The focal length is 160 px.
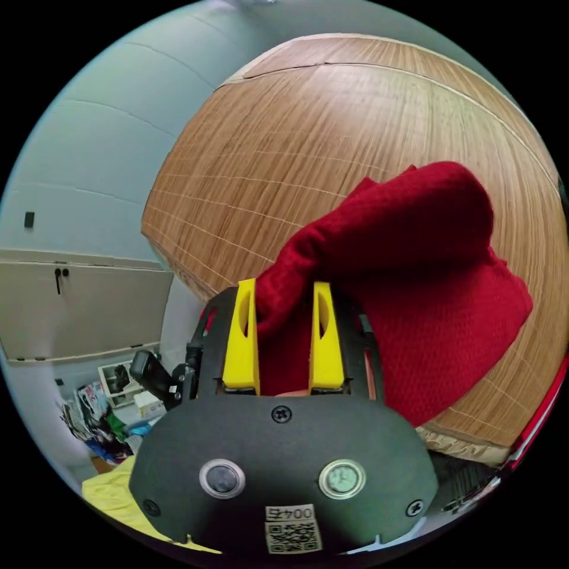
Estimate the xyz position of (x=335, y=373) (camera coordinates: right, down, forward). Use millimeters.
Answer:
(23, 37, 66)

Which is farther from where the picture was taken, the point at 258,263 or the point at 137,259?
the point at 137,259

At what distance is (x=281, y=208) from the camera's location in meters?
0.285

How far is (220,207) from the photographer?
1.153 feet

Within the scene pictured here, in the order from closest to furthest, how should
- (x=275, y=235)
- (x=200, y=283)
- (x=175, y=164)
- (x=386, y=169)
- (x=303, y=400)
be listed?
(x=303, y=400), (x=386, y=169), (x=275, y=235), (x=200, y=283), (x=175, y=164)

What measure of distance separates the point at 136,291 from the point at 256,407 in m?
1.875

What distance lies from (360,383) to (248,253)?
296mm

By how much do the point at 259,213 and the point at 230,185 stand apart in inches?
5.22

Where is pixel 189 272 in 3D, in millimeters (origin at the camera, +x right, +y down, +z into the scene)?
(-257, -45, 402)

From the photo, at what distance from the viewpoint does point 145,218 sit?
554mm

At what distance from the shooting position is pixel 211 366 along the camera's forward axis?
6.6 centimetres

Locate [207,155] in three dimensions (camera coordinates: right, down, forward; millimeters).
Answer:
(-247, -431, 393)

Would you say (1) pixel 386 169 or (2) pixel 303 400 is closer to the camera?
(2) pixel 303 400

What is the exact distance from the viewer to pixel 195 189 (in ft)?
1.318

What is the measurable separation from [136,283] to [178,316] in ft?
1.802

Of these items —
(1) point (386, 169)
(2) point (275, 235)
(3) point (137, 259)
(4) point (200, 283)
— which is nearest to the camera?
(1) point (386, 169)

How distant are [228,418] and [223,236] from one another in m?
0.362

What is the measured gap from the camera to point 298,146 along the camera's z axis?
0.880 ft

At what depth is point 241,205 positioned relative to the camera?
0.325 m

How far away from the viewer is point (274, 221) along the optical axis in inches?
11.46

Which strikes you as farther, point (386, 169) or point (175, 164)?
point (175, 164)

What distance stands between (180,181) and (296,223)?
1.664 ft

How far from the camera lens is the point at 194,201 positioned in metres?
0.400
